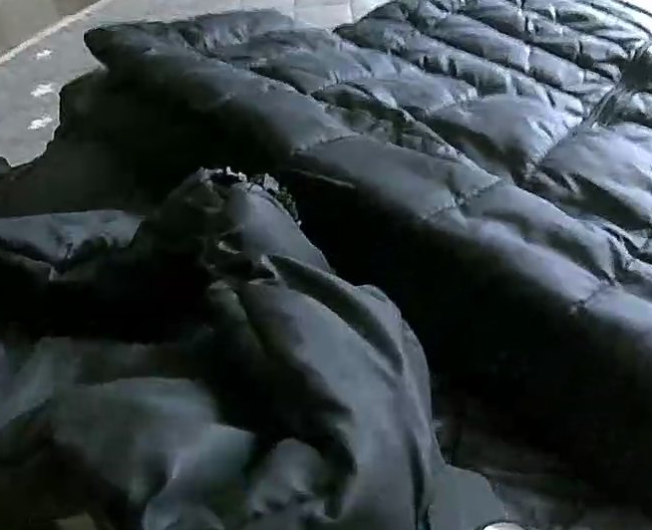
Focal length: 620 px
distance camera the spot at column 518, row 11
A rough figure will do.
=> approximately 419 mm
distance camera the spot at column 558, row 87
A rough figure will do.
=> approximately 351 mm
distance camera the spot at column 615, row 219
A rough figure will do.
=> approximately 247 mm
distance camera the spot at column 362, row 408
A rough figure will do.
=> approximately 79 mm
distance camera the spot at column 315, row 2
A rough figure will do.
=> approximately 556 mm
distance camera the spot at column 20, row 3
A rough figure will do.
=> approximately 2291 mm
